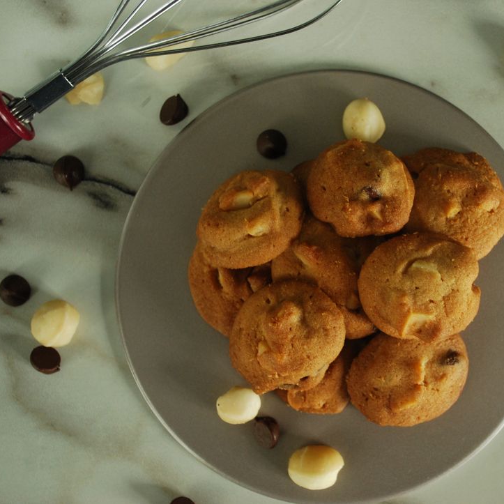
Judging by the image, how wide do you think the white macadamia nut at pixel column 315, row 466 is, in millimeters? about 23 millimeters
Judging from the image, how far is the white macadamia nut at pixel column 315, row 466 from the cookie with nut chunk at pixel column 329, row 270, in millimeters? about 87 millimeters
Width across the stack of cookie at pixel column 351, row 277, please. Measure in millimeters. about 118 millimeters
Let me know the length of the golden brown cookie at pixel column 407, row 378. Measure in millimeters. about 48 millimeters
Quick check: the cookie with nut chunk at pixel column 329, row 270 wider than 23 millimeters? (yes/no) yes
